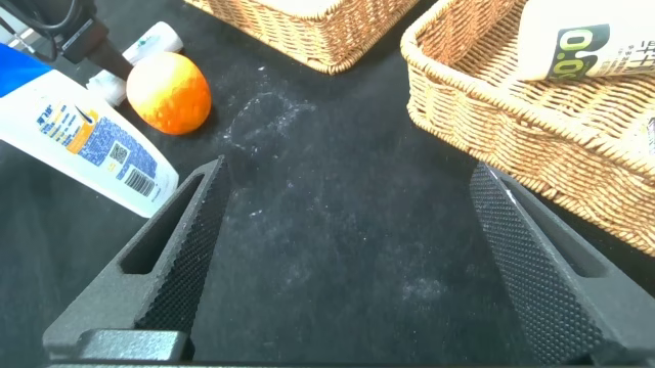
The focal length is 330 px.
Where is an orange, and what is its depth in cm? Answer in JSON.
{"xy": [169, 95], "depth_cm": 30.2}
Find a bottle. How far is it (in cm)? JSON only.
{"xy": [62, 126], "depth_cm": 21.9}
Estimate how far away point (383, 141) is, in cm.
27.5
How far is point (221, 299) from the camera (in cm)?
24.3
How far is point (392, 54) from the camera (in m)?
0.32
